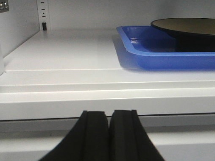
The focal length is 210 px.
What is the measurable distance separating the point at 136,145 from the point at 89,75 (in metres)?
0.225

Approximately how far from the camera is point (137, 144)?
8.5 centimetres

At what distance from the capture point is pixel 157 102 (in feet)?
0.825

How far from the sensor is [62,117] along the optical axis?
0.254 m

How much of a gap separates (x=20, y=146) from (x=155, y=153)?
0.231 metres

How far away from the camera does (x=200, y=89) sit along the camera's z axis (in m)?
0.263

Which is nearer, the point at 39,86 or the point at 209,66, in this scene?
the point at 39,86

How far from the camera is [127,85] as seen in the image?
0.272m

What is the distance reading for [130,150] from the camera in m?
0.080

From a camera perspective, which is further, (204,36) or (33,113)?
(204,36)

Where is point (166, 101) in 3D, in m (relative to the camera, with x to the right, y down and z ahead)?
(0.070, 0.025, 0.251)

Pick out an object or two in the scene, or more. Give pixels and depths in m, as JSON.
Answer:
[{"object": "tray", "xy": [157, 57], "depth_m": 0.300}, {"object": "disk", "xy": [204, 26], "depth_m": 0.461}]

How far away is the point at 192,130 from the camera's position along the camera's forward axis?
0.274 m

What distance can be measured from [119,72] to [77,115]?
0.306 ft

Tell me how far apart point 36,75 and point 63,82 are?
0.168ft

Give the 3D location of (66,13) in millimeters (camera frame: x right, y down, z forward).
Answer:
(-124, -203, 629)

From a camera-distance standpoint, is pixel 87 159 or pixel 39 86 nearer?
pixel 87 159

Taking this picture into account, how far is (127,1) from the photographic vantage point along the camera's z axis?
24.76 inches
